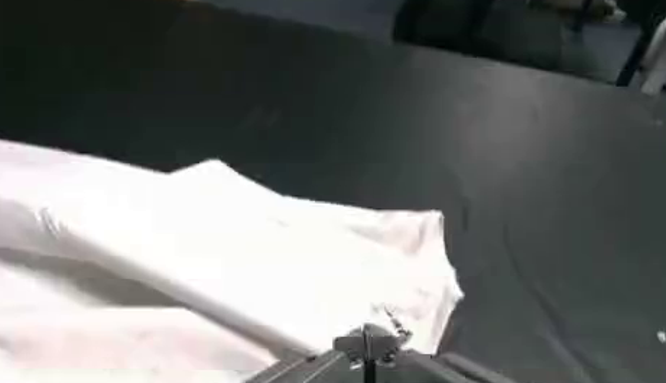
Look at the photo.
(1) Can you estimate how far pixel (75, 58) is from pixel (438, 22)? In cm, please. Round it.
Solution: Roughly 122cm in a straight line.
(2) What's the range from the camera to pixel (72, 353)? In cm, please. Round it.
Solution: The camera is 22cm from pixel (72, 353).
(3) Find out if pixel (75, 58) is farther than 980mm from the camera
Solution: no
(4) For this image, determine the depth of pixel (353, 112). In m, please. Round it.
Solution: The depth is 0.44m.
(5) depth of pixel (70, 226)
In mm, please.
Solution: About 244mm.
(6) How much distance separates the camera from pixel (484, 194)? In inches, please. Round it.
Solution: It's 14in away.
